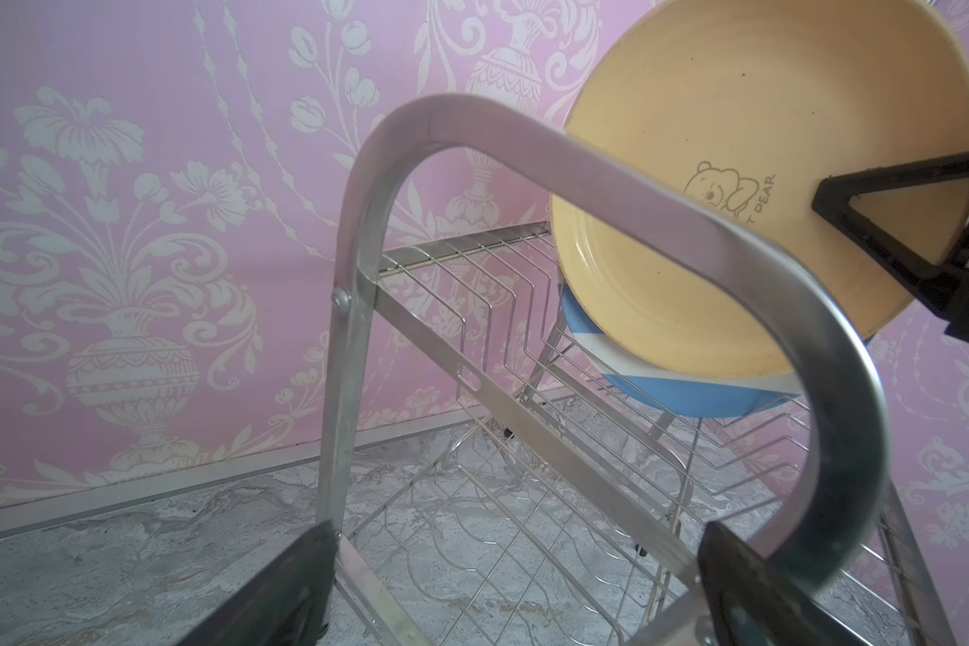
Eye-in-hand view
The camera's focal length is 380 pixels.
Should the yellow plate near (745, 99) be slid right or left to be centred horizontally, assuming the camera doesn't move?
left
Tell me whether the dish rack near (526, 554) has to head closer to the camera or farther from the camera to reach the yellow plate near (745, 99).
closer
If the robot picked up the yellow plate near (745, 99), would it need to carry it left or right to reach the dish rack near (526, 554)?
left
